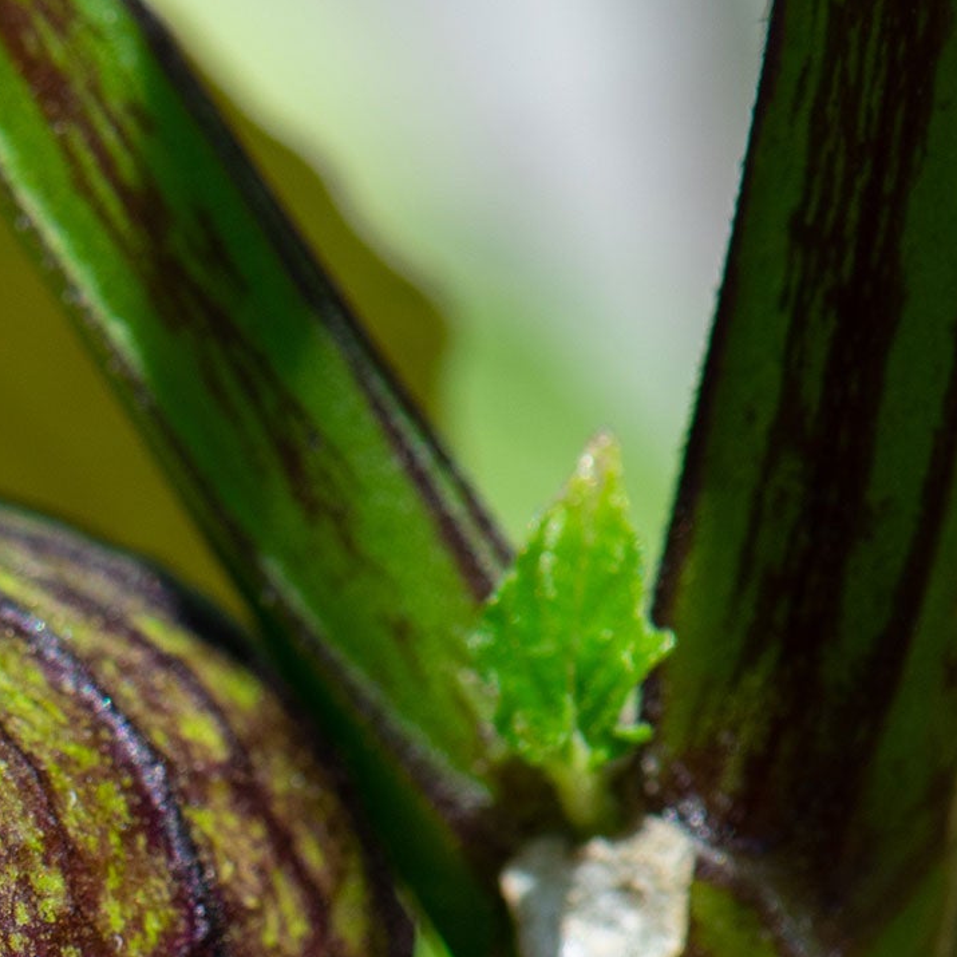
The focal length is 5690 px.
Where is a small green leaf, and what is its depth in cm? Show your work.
Pixel: (574, 636)
Edges: (577, 819), (596, 437)
Span in pixels = sqrt((596 - 577)^2 + (819 - 437)^2) = 382 px
Physical span ≈ 1.0 cm
Distance from the camera = focal length * physical span / span in pixels = 5690 * 1.0 / 382 = 14.9 cm
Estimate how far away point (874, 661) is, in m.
0.15
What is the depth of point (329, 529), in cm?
15.8
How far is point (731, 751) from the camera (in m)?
0.16
